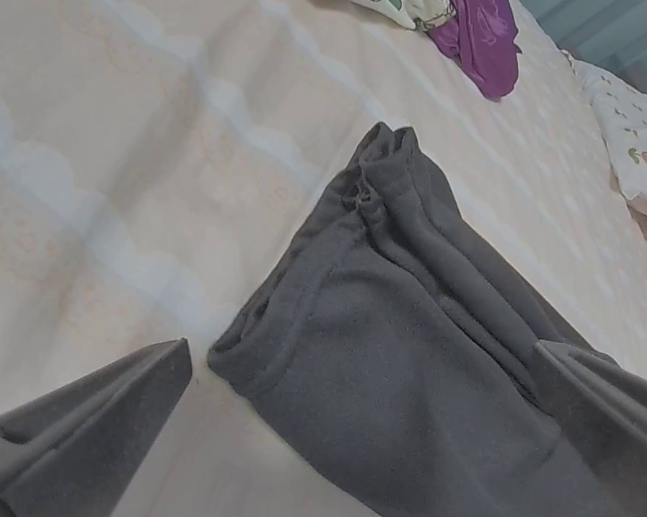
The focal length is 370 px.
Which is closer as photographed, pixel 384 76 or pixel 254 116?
pixel 254 116

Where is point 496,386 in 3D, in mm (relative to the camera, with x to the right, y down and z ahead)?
(83, 66, 175)

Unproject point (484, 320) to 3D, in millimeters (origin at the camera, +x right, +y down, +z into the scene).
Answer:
(76, 32, 173)

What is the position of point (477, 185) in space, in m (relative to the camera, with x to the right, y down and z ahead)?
(0.110, -0.050, 0.252)

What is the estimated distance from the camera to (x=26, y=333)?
87 mm

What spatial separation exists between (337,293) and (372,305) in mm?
16

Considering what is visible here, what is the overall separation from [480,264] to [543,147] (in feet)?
1.04

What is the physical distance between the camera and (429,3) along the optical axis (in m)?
0.25

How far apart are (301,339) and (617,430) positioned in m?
0.09

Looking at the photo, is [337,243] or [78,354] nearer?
[78,354]

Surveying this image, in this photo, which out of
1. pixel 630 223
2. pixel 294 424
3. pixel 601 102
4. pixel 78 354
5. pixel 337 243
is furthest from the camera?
pixel 601 102

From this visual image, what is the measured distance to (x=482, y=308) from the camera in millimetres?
171

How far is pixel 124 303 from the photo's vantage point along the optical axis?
0.11 metres

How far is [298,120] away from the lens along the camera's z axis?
16.9cm

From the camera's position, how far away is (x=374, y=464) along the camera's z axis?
12.7cm

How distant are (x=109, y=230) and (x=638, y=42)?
1.90 m

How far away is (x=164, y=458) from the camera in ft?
0.33

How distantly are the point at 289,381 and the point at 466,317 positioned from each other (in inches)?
3.63

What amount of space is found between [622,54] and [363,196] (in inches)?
71.31

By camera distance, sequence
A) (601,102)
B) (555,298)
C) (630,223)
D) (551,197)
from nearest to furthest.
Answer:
(555,298), (551,197), (630,223), (601,102)

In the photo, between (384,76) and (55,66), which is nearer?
(55,66)

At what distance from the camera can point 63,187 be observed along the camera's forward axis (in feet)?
0.33

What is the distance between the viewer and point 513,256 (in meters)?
0.25
